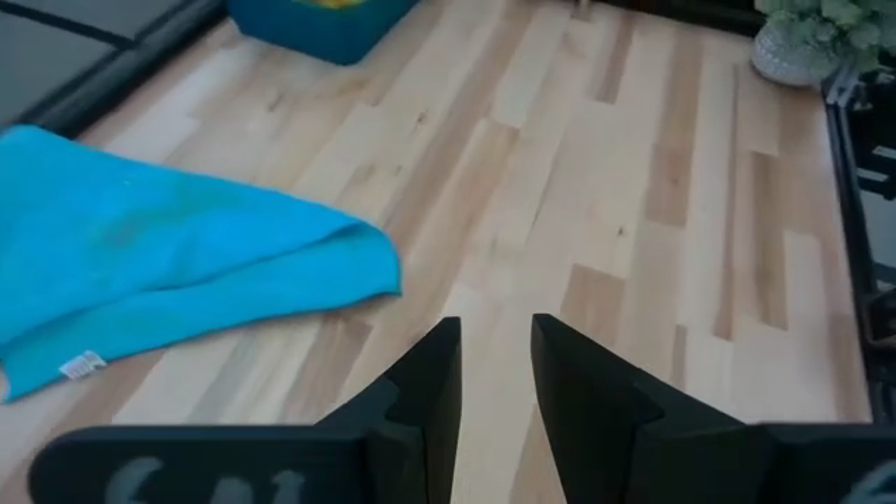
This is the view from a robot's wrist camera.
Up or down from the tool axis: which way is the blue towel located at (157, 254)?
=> Go down.
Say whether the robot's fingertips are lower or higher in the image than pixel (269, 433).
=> The robot's fingertips are higher in the image.
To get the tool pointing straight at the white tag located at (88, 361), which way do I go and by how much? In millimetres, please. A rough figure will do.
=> Jog 267 mm left and 122 mm down.
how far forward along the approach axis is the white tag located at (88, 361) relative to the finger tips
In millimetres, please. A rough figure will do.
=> That'd be 175 mm.
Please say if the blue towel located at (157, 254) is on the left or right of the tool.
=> Easy: left.
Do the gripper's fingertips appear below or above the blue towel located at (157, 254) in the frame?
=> The gripper's fingertips appear below the blue towel located at (157, 254) in the frame.
